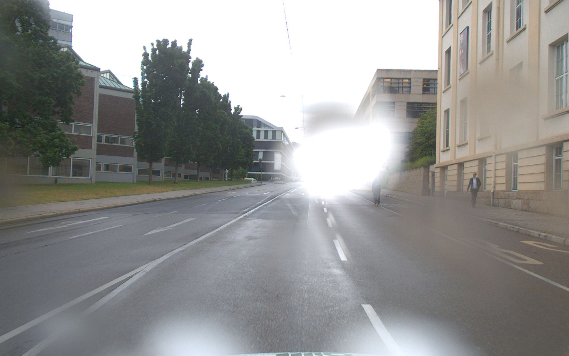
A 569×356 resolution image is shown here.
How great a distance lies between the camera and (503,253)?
10509 millimetres

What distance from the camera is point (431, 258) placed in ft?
31.1

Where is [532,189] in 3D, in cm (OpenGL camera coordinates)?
(1168, -67, -2300)

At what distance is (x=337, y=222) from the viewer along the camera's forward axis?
16.0 meters

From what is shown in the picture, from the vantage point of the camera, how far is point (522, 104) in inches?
980

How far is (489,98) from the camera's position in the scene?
99.7 feet

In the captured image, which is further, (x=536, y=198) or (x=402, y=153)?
(x=402, y=153)

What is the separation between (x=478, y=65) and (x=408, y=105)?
44036 millimetres

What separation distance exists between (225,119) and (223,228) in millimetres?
63952

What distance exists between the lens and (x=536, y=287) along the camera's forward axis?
714 cm

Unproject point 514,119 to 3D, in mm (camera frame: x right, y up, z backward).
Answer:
(12323, 2891, -26197)

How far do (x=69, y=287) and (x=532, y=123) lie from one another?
22606 millimetres

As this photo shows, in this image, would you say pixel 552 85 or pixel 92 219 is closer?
pixel 92 219

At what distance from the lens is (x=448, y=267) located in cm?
862

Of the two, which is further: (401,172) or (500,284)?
(401,172)

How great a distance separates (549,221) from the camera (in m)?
17.1

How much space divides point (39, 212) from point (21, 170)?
107ft

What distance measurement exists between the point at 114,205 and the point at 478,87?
2359 centimetres

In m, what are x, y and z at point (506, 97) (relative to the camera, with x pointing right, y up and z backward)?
(12.13, 4.14, -26.73)

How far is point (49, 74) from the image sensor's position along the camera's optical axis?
102ft

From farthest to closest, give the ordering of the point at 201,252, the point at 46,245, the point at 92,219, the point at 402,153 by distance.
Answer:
the point at 402,153 → the point at 92,219 → the point at 46,245 → the point at 201,252

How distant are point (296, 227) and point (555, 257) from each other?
23.1 ft

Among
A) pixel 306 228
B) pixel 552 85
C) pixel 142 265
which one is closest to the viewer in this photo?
pixel 142 265
